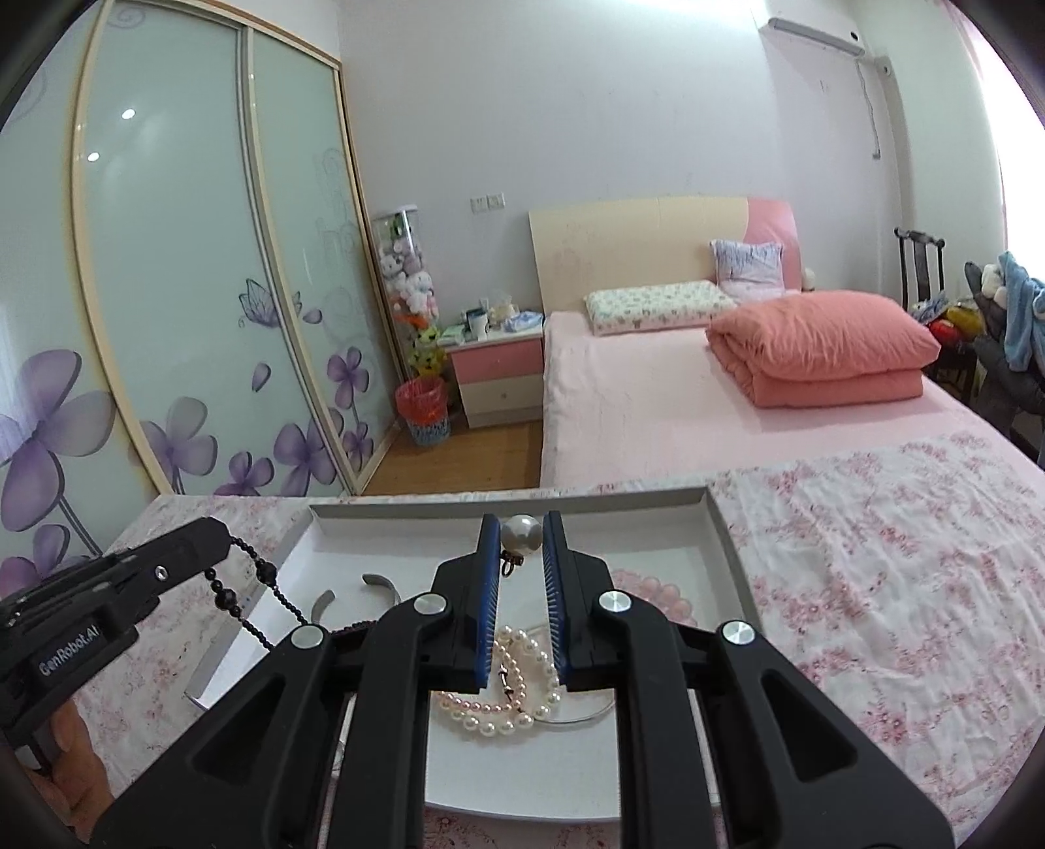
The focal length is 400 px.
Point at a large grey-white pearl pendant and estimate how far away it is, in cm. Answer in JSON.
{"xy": [520, 535], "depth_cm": 11.9}
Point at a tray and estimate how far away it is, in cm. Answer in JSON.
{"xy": [665, 537], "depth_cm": 26.1}
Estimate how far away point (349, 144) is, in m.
1.669
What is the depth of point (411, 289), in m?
1.889
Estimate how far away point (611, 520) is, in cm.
27.3
